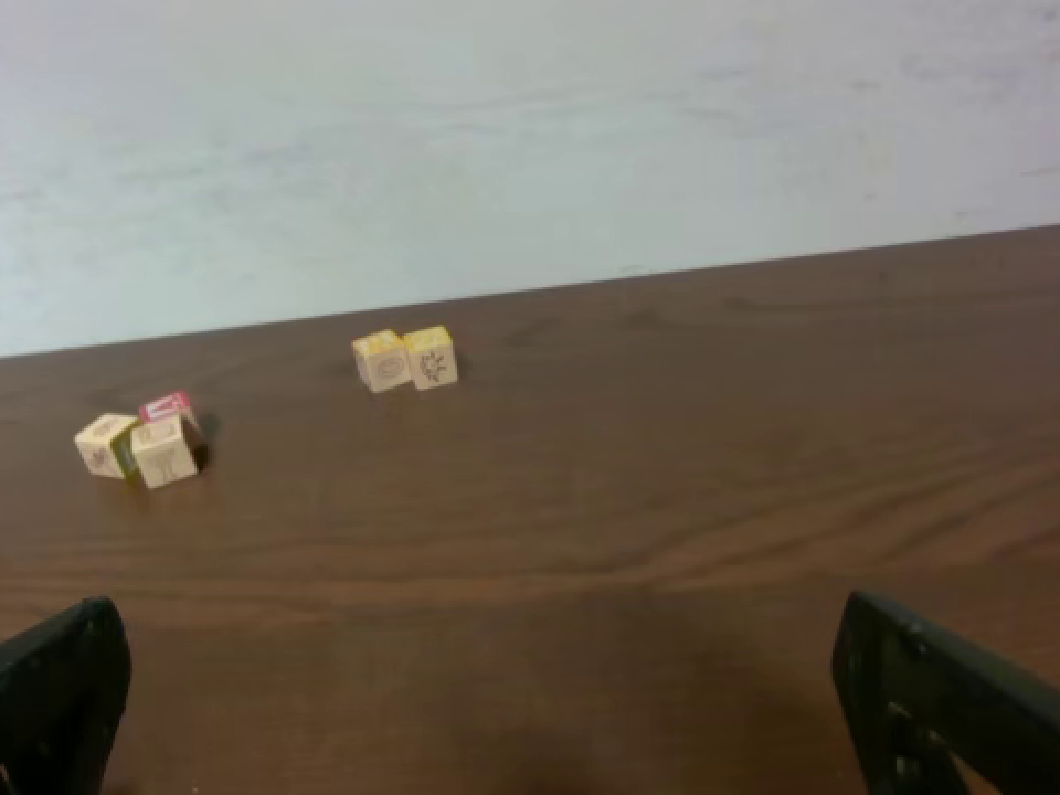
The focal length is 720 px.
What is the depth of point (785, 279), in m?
0.55
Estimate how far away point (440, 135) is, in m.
0.54
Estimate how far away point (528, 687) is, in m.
0.28
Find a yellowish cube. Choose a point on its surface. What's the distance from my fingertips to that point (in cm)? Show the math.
Where the fingertips would meet: at (464, 657), depth: about 9.5 cm
Yellowish cube: at (425, 343), depth: about 47.2 cm
Forward = object depth - fingertip depth = 47.2 - 9.5 = 37.7 cm
Right of the fingertips: about -2.7 cm
Down from the fingertips: about -6.8 cm
Straight-line distance = sqrt(forward^2 + right^2 + down^2) = sqrt(37.7^2 + (-2.7)^2 + (-6.8)^2) = 38.4 cm
